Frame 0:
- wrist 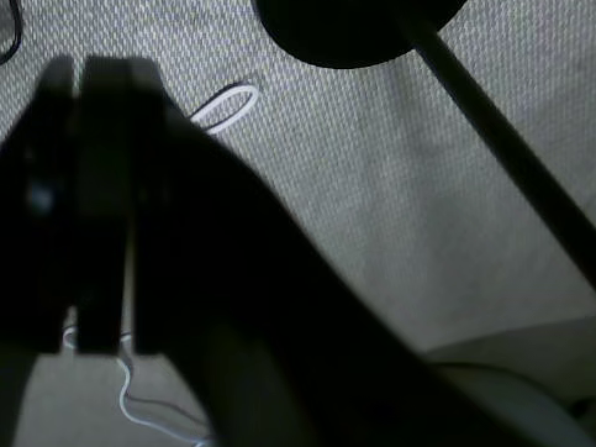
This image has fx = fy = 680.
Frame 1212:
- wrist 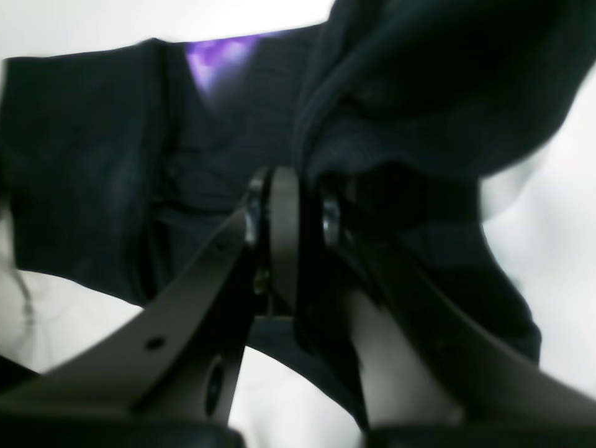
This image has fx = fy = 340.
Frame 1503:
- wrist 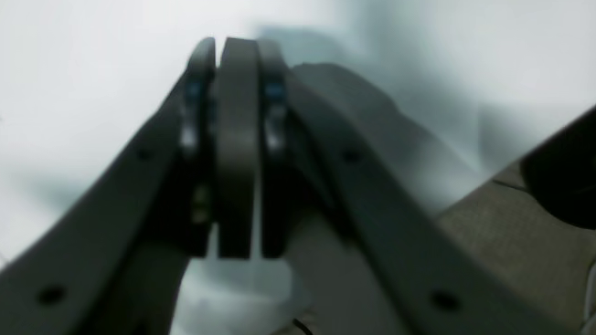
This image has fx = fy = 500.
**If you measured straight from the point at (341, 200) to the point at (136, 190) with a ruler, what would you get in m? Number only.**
0.031

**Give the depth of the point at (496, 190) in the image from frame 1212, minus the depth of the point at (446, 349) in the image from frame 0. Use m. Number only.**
-1.012

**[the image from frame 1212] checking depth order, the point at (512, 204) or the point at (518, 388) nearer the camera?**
point at (518, 388)

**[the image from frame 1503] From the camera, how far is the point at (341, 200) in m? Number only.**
0.076

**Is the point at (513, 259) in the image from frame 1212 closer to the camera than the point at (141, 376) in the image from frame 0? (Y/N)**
Y

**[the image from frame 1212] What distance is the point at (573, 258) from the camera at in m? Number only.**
0.184

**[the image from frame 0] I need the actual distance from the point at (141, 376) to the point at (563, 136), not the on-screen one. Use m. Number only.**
0.674

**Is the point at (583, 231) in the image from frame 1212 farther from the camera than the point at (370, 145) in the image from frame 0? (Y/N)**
N

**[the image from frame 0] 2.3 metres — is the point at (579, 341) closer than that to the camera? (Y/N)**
Y

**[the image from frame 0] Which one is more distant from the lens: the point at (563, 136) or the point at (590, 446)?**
point at (590, 446)

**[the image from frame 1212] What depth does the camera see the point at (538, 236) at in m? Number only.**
0.189

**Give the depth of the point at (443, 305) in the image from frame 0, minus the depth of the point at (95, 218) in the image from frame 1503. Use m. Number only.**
1.036

